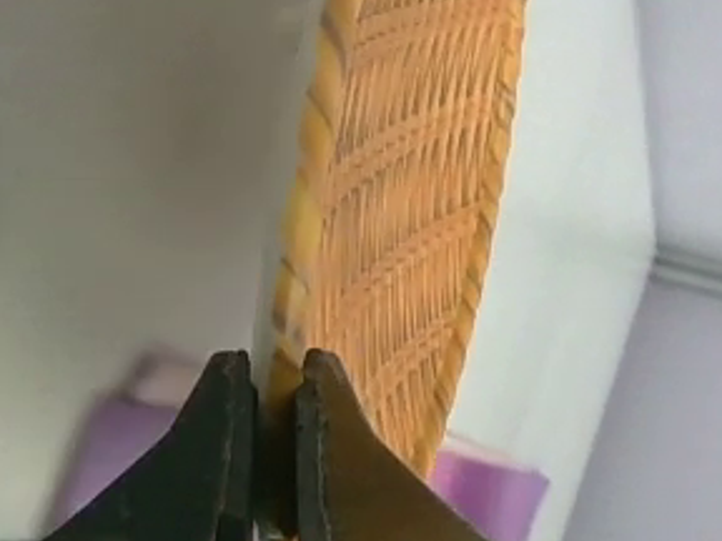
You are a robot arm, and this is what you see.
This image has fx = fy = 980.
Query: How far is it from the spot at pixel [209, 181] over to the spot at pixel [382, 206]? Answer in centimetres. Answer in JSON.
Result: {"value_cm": 4.6}
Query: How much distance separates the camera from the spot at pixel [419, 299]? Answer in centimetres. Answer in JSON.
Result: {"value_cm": 24.4}
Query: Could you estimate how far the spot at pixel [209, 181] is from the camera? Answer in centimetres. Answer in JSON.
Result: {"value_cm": 23.1}
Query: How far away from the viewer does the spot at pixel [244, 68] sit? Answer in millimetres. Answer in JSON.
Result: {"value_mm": 234}
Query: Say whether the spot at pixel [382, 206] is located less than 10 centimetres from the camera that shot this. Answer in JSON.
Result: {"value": false}
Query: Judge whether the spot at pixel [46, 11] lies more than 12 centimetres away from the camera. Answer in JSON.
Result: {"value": true}
